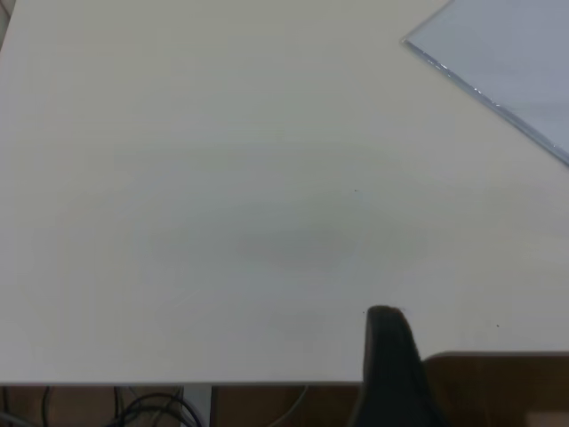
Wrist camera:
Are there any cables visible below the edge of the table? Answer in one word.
Yes
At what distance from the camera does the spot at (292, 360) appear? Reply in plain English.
Relative to the camera, the spot at (292, 360) sits at a depth of 451 mm.
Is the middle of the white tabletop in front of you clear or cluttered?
The middle of the white tabletop is clear.
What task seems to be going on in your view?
No particular task is clear, as the view mostly shows a bare white tabletop with a flat, clear-edged item at its corner.
